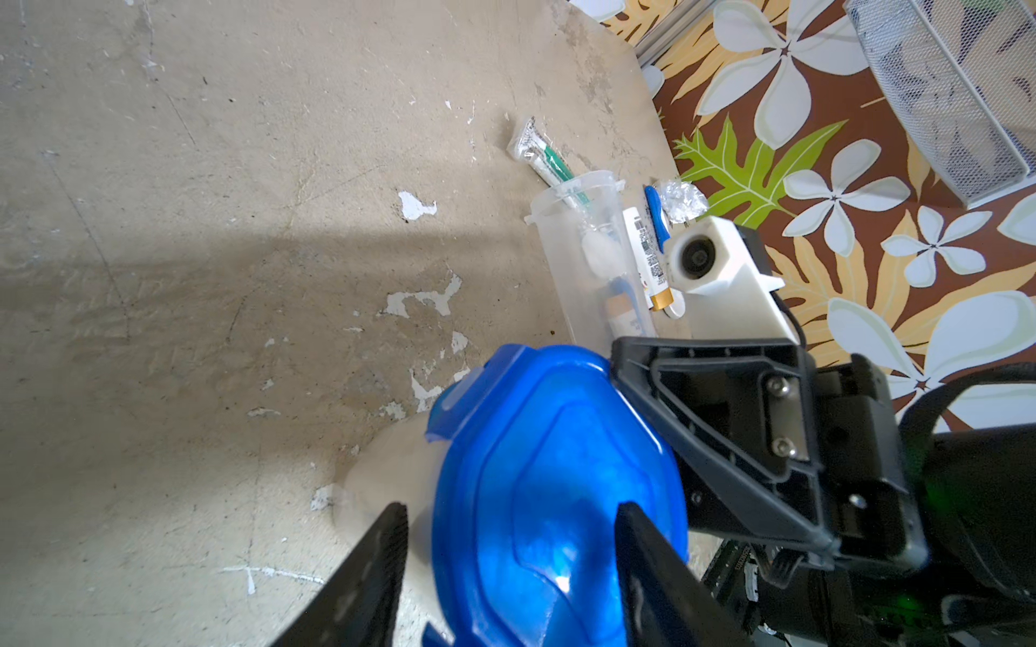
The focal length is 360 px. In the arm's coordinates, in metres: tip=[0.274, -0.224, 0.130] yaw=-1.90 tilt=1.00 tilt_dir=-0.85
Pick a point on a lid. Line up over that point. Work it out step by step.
Lid: pixel (552, 454)
Going straight down, the gripper lands at: (515, 524)
Error right in the picture ≈ 0.006 m
Error up in the picture ≈ 0.016 m
Picture right, in the arm's axes = (cos(yaw), sin(yaw)) = (cos(-1.90), sin(-1.90)) = (-0.323, -0.946)
Picture up, in the arm's axes = (-sin(yaw), cos(yaw)) = (0.946, -0.323)
Move = error right * picture right + error up * picture up = 0.006 * (-0.323, -0.946) + 0.016 * (0.946, -0.323) = (0.013, -0.011) m
New position = tip + move = (0.274, -0.224) + (0.013, -0.011) = (0.287, -0.235) m
Length of the move = sqrt(0.013^2 + (-0.011)^2) = 0.017 m
Already lined up (within 0.02 m)? 0.017 < 0.02, so yes
